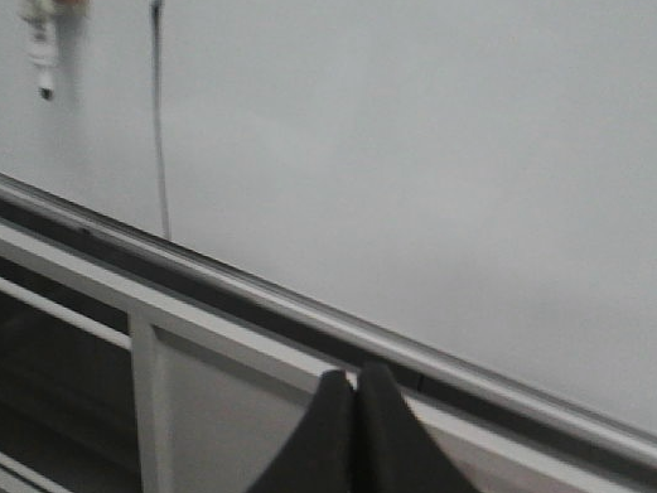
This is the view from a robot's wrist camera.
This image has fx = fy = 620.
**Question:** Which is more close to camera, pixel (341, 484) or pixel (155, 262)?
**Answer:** Pixel (341, 484) is nearer the lens.

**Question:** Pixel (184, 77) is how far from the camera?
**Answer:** About 33.5cm.

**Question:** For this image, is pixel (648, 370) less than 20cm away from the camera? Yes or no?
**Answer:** No

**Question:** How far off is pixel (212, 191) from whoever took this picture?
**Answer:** Close to 36.4cm.

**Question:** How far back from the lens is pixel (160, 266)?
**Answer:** That's 41.7cm.

